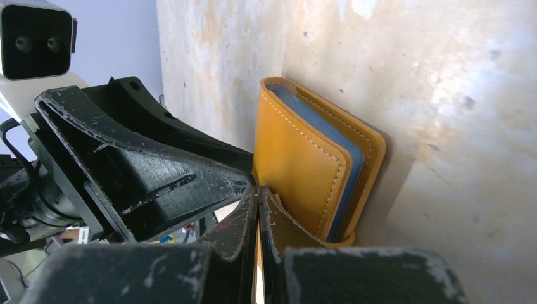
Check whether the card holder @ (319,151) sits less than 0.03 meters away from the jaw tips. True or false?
false

